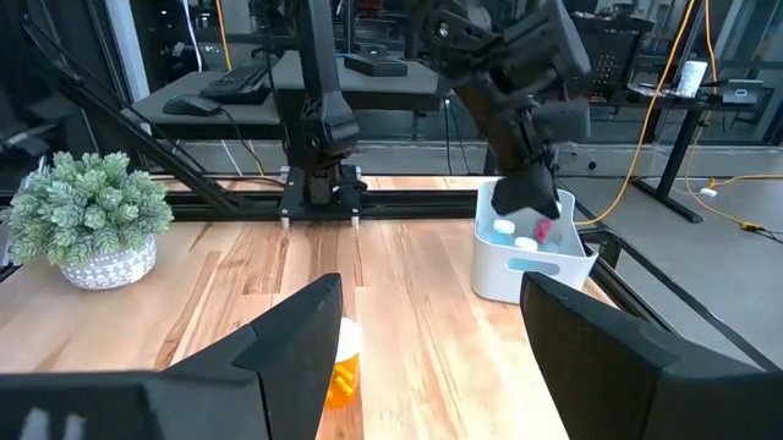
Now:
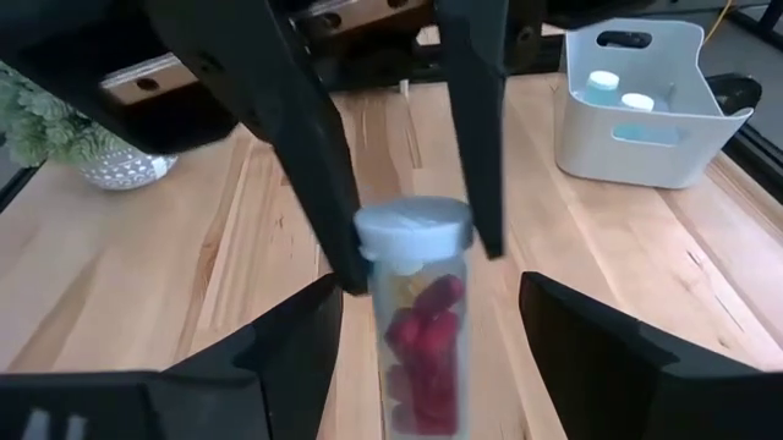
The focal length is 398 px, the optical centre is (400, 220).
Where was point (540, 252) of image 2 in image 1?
[452, 357]
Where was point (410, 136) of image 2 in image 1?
[356, 260]
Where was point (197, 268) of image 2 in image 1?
[156, 360]
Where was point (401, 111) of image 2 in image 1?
[351, 241]
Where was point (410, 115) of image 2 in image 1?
[358, 244]
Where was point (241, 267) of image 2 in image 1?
hidden
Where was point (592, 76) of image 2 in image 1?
[496, 223]
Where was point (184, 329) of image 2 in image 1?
hidden
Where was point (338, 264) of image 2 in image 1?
moved
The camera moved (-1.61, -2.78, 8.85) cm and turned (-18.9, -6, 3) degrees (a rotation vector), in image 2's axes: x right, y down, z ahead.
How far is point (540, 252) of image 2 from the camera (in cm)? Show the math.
Same point in image 1: (452, 357)
Lens distortion: small
With the camera's turn undone = (452, 357) rotated by (18.9, 6, -3) degrees = (495, 218)
Shift in x = 495 - 540 = -45 px
Pixels from centre = 495 - 400 = 95 px
Depth = (focal length · move right - pixels from centre · move ahead) / shift = (398 · (-1.61) - 95 · 8.85) / (-45) = (-640.78 - 840.75) / (-45) = -1481.53 / (-45) = 32.9 cm
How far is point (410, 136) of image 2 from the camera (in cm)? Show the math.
Same point in image 1: (356, 260)
Lens distortion: small
With the camera's turn undone = (356, 260) rotated by (18.9, 6, -3) degrees = (396, 128)
Shift in x = 396 - 410 = -14 px
Pixels from centre = 396 - 400 = -4 px
Depth = (focal length · move right - pixels from centre · move ahead) / shift = (398 · (-1.61) - (-4) · 8.85) / (-14) = (-640.78 - (-35.4)) / (-14) = -605.38 / (-14) = 43.2 cm
